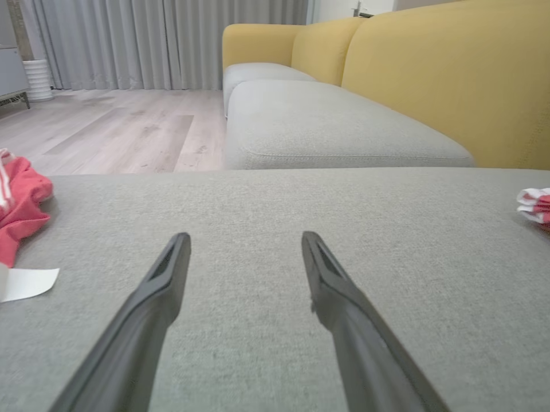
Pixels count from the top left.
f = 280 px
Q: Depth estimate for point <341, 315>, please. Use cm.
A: 7.6 centimeters
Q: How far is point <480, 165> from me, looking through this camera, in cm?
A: 73.4 centimeters
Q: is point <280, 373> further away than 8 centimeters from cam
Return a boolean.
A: true
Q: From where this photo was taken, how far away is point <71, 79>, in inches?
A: 120.4 inches
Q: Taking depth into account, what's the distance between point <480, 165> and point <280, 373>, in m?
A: 0.795 meters
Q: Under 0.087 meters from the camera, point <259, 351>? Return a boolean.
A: false
